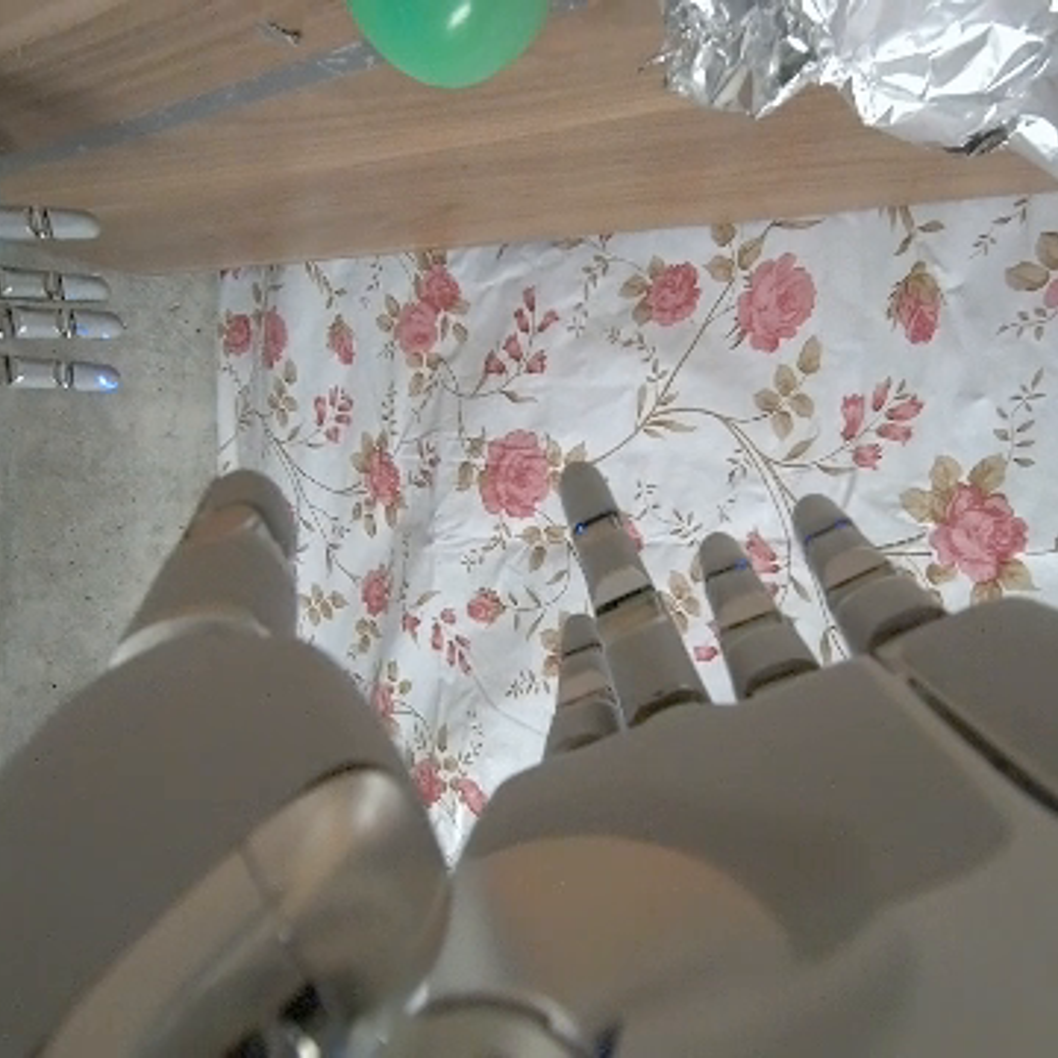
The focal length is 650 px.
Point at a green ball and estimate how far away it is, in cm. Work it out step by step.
Location: (448, 42)
Edge pixels: (371, 44), (530, 44)
Apparent span = 530 - 371 = 159 px
True span ≈ 5.0 cm
Depth = focal length × true span / apparent span = 650 × 5.0 / 159 = 20.4 cm
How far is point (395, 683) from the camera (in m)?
0.742
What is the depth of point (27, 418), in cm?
78.5
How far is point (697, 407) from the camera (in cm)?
54.9
